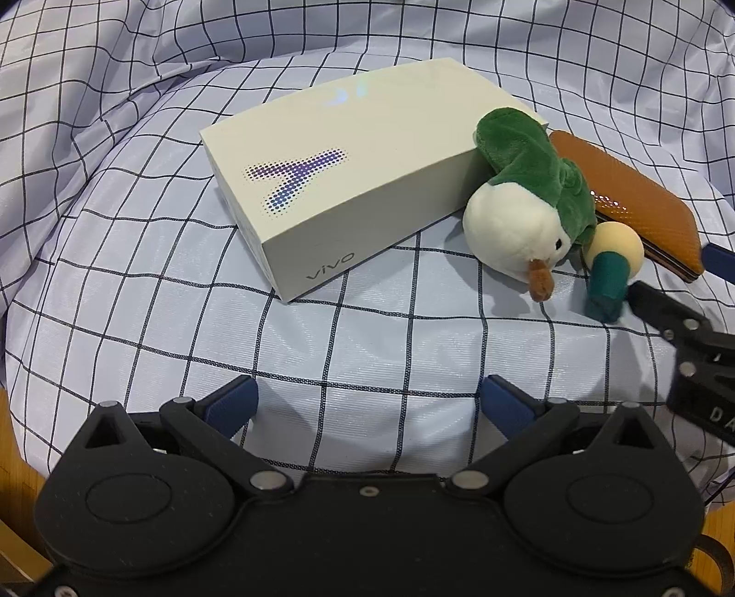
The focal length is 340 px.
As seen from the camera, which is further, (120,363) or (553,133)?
(553,133)

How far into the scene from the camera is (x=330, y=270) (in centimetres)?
16.1

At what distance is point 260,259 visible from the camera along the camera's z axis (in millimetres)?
145

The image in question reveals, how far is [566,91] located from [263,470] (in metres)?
0.406

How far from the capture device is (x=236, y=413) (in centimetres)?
11.2

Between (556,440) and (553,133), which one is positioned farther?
(553,133)

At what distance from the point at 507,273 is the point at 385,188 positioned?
68 millimetres

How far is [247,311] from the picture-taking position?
158mm

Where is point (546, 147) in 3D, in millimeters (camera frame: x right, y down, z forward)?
(88, -76, 142)

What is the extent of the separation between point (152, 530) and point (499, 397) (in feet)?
0.368

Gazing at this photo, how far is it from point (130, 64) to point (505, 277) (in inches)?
15.91

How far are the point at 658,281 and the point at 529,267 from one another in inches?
5.17

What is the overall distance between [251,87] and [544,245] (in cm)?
28.1

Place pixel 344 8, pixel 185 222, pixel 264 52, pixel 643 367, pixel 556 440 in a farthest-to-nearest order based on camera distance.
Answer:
1. pixel 264 52
2. pixel 344 8
3. pixel 185 222
4. pixel 643 367
5. pixel 556 440

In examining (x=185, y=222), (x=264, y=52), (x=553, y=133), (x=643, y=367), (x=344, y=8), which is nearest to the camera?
(x=643, y=367)

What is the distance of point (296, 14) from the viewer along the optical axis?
250 millimetres

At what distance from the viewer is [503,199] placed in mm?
133

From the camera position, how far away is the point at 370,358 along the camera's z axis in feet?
0.480

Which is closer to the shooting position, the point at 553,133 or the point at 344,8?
the point at 553,133

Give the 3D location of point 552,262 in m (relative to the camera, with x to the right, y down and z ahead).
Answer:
(0.080, -0.016, 0.136)

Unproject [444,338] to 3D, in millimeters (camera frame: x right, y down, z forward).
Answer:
(33, 18, 151)

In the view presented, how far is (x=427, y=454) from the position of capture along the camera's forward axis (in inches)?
4.96

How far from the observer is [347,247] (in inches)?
6.06
